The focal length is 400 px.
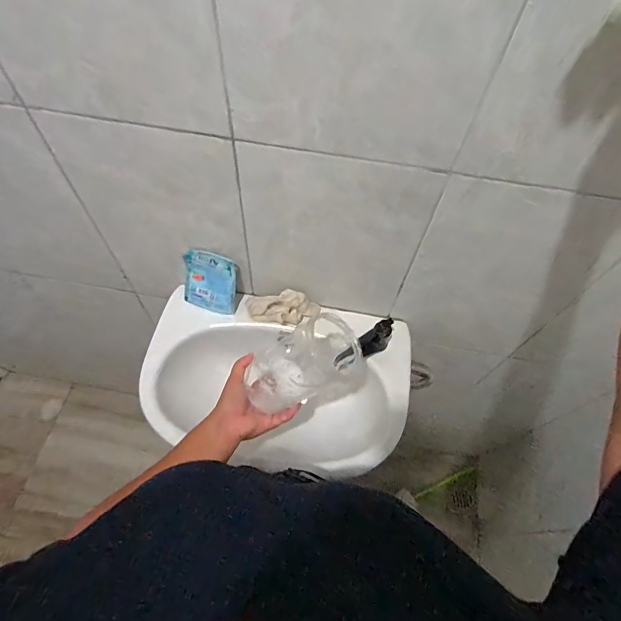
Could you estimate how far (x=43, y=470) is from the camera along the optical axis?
4.565ft

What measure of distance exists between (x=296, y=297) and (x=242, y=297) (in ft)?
0.35

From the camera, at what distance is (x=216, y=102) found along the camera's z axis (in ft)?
1.38

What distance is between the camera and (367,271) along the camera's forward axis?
61.8cm

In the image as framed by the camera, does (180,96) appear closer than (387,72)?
No

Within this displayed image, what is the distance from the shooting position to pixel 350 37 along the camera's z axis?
0.34 meters

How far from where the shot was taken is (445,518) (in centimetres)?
130.8

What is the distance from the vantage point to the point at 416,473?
1327 millimetres

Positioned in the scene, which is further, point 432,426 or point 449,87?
point 432,426

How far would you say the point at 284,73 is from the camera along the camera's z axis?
1.246ft

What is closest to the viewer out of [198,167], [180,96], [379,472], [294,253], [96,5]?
[96,5]

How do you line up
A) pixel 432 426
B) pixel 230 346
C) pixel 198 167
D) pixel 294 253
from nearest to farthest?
pixel 198 167
pixel 294 253
pixel 230 346
pixel 432 426

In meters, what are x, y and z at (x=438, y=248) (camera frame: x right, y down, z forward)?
(0.173, -0.084, 0.544)

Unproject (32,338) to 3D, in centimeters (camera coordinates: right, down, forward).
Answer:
(-90.9, 9.1, 131.6)

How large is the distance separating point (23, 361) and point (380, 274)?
1.29 metres

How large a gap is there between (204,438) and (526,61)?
518mm

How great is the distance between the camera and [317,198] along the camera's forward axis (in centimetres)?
52.0

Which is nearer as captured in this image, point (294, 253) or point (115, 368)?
point (294, 253)

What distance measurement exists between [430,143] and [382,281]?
0.827 ft

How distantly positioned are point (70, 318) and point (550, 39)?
1.46 m

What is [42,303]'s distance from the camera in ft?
4.22

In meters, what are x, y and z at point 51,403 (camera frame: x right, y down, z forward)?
(-0.899, 0.321, 1.396)

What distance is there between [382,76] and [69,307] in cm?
132.3
